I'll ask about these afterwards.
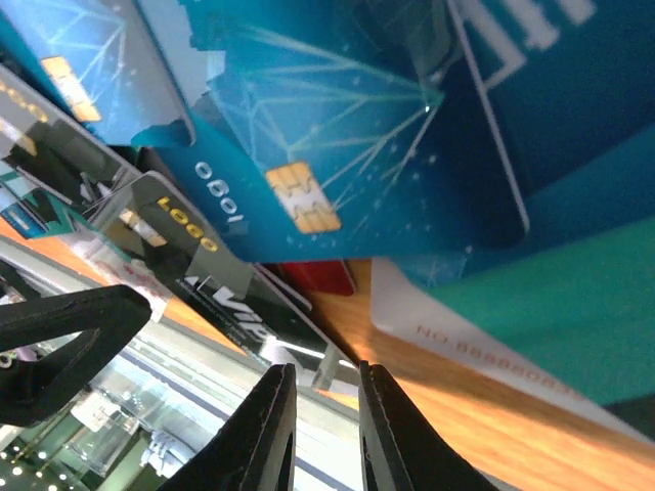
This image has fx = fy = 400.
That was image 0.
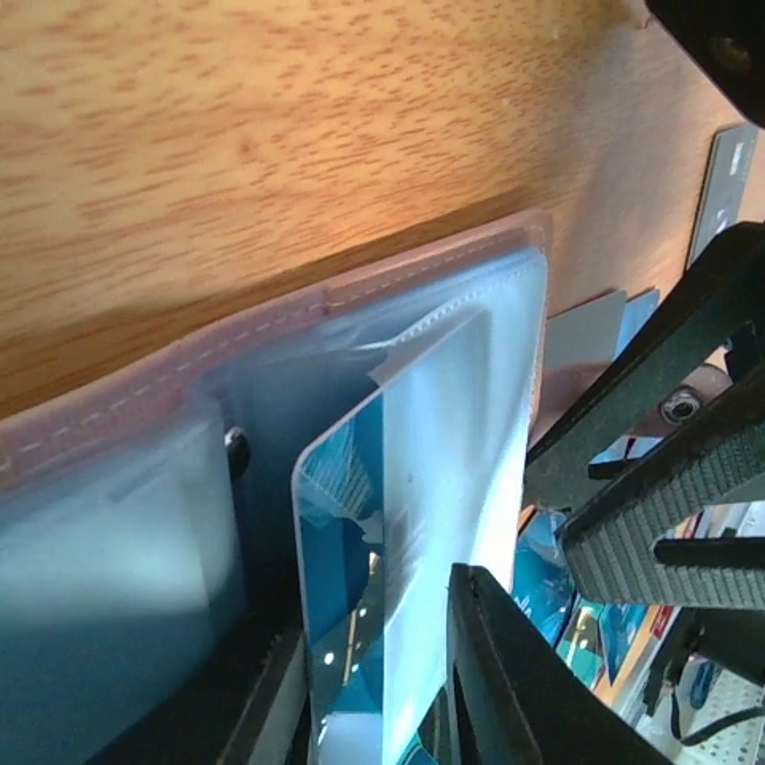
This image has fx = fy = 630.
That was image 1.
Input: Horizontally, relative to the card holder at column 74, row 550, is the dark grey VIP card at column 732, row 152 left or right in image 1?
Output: right
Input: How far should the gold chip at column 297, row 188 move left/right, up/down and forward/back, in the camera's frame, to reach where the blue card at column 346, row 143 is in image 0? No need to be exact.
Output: 6 mm to the right, 4 mm up, 10 mm back
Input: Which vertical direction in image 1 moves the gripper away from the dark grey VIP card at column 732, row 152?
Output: down
